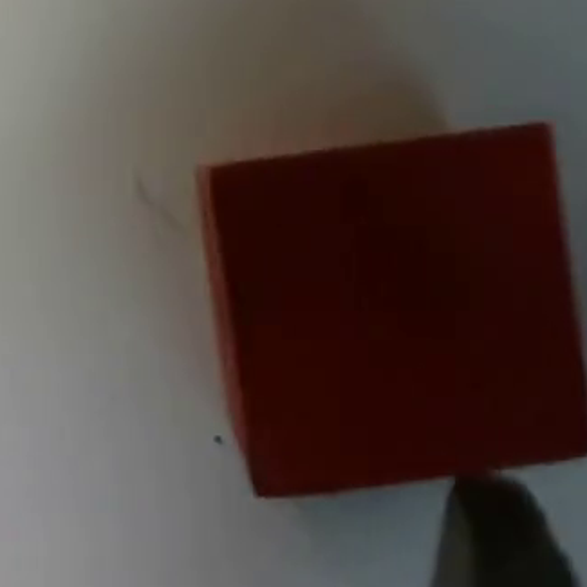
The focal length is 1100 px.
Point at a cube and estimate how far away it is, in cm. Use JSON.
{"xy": [398, 306], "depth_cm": 14.6}
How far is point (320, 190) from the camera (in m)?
0.15
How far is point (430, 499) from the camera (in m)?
0.20
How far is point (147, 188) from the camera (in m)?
0.19
